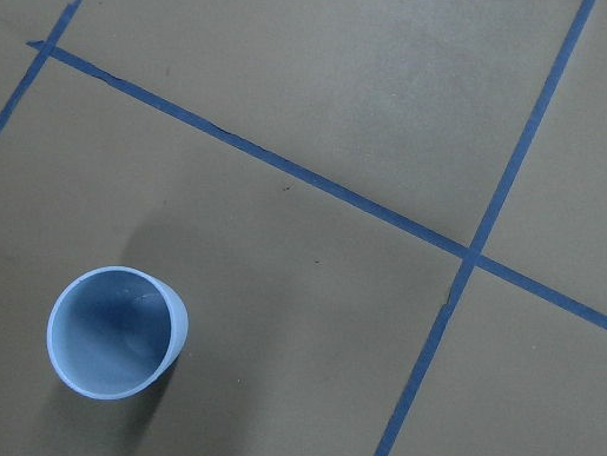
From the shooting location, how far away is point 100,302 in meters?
0.396

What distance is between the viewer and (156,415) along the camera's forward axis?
0.424 m

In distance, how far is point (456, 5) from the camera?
47.3 cm

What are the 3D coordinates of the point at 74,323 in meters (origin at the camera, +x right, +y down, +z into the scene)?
(-0.153, 0.064, 0.362)

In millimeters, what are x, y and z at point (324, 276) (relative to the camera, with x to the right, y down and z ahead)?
(17, 39, 441)

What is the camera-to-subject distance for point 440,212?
1.476 ft

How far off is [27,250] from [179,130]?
15.7 centimetres

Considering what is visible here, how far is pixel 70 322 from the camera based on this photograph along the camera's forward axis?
1.168ft

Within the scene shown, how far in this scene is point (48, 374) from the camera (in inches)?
16.77

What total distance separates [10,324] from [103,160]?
15.0cm

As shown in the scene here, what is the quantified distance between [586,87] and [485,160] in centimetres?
11.0

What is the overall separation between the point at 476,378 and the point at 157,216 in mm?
285

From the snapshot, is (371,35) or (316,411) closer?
(316,411)

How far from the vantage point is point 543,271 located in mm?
446

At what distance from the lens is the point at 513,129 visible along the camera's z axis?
1.511ft

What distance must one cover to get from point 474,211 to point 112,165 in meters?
0.301

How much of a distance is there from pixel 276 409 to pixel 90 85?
1.013ft

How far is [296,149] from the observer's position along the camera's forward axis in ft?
1.487

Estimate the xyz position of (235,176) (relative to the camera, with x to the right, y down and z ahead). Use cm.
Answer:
(-5.7, -4.3, 44.9)

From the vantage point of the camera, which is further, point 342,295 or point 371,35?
point 371,35
